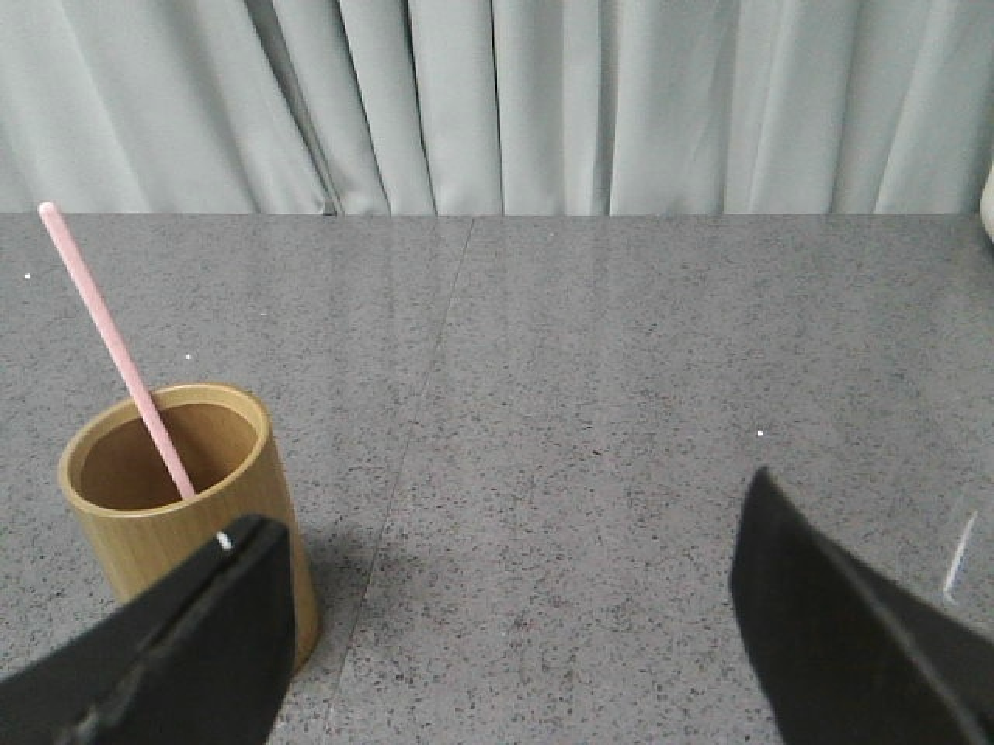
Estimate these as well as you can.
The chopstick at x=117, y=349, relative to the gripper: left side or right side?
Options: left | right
left
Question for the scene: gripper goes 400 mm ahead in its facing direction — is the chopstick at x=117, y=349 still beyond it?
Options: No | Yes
No
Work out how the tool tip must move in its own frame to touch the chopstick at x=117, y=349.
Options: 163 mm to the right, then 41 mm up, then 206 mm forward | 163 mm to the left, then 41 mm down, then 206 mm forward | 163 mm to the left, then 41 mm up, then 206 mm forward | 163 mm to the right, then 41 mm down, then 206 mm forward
163 mm to the left, then 41 mm down, then 206 mm forward
